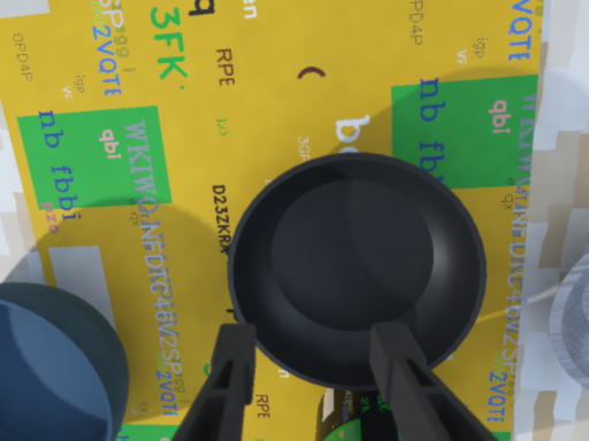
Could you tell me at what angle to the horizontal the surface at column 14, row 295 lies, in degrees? 85
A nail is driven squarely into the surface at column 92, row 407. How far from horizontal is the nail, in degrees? 90
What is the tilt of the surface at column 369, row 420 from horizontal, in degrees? 90
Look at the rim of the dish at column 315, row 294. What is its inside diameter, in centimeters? 10
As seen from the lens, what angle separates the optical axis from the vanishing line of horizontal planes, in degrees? 74
